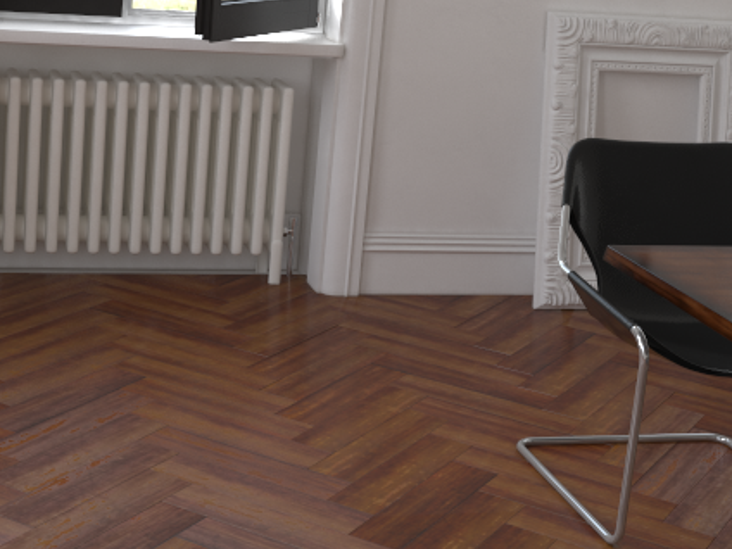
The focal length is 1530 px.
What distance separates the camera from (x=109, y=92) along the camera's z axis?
207 inches

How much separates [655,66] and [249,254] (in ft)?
5.42

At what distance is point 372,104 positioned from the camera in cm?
534

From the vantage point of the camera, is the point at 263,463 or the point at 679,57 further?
the point at 679,57

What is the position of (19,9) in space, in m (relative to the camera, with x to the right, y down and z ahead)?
(-1.19, -0.91, 5.17)

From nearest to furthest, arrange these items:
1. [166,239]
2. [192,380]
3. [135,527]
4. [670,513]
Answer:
[135,527] → [670,513] → [192,380] → [166,239]

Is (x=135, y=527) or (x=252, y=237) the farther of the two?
(x=252, y=237)

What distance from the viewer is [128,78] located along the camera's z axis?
547 centimetres

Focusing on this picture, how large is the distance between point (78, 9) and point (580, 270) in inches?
79.8

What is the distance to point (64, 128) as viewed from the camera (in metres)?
5.46

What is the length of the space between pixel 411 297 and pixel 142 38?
136 cm

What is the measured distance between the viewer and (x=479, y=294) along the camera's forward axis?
5.69 meters

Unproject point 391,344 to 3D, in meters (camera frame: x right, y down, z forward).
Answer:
(0.08, 0.23, 5.03)

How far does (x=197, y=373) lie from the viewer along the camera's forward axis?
459 cm

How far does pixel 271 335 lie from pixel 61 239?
36.0 inches

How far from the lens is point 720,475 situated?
4212 millimetres

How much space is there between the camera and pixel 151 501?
3.70m

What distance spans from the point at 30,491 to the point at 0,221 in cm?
181

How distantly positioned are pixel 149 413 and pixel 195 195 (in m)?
1.33

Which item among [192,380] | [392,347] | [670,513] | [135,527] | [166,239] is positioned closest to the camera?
[135,527]

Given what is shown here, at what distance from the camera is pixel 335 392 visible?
455cm

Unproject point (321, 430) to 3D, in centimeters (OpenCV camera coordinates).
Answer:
(-12, 43, 425)

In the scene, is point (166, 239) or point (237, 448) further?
point (166, 239)
